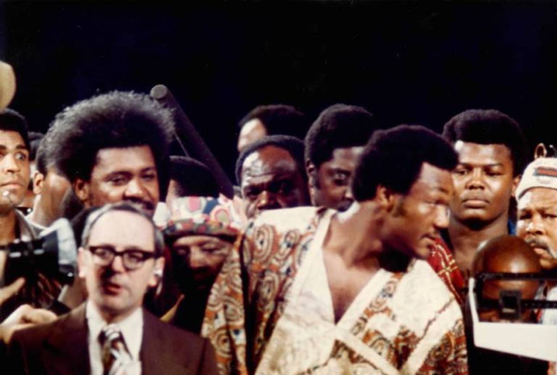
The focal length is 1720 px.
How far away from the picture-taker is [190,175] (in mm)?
6027

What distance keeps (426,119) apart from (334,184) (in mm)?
546

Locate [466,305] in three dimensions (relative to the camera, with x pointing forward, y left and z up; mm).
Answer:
(5934, -646, -405)

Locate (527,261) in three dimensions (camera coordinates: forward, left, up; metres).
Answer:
(6.05, -0.88, -0.26)

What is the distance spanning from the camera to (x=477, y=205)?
6.25 meters

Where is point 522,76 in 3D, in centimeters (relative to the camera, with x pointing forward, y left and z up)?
(664, -94, 43)

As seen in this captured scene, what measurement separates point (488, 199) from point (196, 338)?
132 cm

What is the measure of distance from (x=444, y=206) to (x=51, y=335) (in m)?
1.33

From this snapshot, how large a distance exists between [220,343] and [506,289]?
1.06 m

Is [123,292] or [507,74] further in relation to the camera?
[507,74]

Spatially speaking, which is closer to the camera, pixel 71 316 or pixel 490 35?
pixel 71 316

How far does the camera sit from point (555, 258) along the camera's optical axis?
6.29m

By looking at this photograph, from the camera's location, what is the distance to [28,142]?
19.9 ft

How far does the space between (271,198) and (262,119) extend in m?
0.43

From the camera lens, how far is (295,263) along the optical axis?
223 inches

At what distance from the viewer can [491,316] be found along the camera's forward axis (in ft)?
19.4

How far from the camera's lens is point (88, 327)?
5496 millimetres

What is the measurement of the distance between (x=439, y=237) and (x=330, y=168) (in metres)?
0.48

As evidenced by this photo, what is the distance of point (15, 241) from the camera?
18.5 ft

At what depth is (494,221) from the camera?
6312mm

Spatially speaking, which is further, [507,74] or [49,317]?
[507,74]
